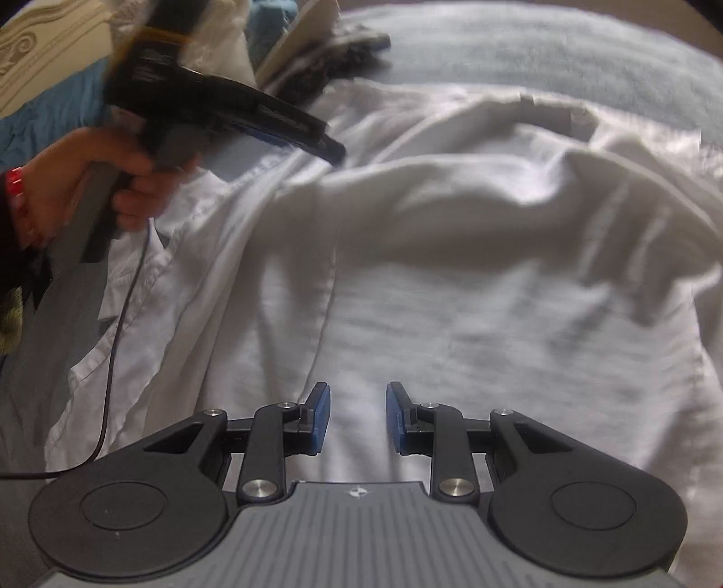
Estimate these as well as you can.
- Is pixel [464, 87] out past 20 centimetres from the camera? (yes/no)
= yes
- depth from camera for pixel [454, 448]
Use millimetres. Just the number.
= 71
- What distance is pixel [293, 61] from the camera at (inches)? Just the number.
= 14.2
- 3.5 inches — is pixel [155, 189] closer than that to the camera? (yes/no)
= no
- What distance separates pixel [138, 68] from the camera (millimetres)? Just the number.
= 107
